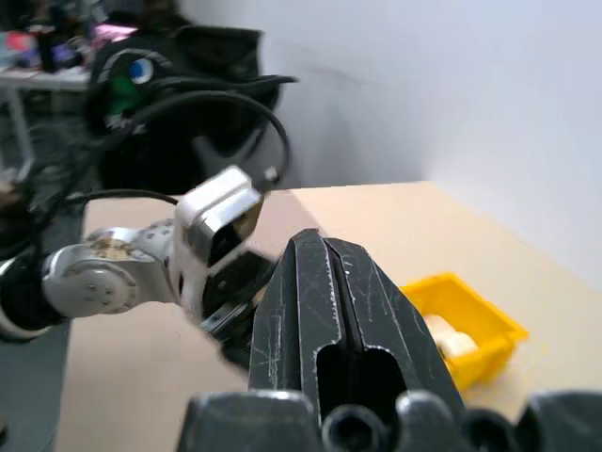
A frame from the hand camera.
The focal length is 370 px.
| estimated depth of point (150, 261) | 0.276 meters. |
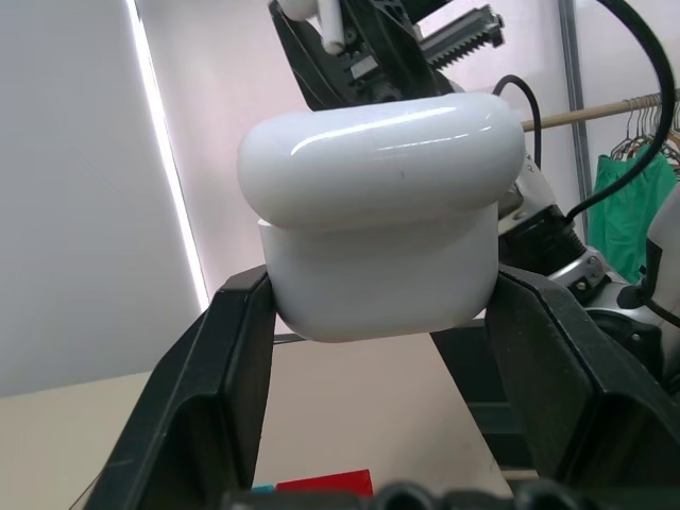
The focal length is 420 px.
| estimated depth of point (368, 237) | 0.083 meters. |
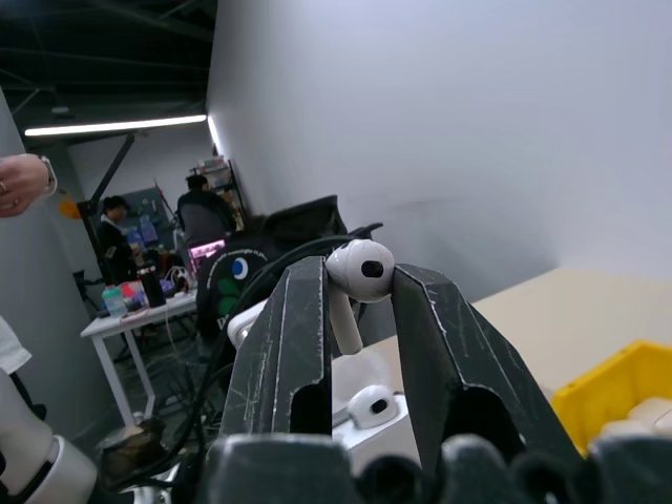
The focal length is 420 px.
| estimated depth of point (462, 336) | 0.066 meters. |
